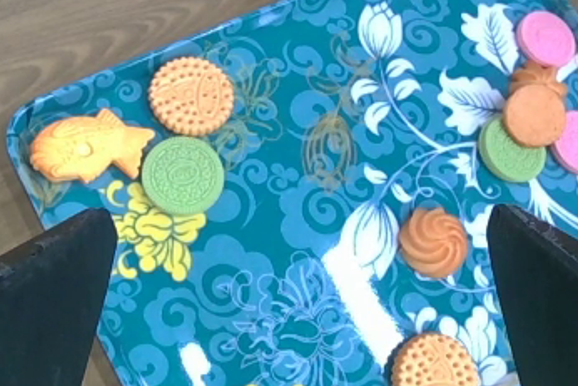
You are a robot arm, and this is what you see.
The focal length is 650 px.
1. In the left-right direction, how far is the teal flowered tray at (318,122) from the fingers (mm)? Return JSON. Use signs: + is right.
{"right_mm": 10}
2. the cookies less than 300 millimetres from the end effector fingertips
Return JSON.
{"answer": true}
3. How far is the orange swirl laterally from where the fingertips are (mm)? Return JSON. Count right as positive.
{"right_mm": 77}
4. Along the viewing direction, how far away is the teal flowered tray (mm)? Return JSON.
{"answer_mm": 394}
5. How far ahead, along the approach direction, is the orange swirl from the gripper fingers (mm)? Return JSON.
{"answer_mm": 113}
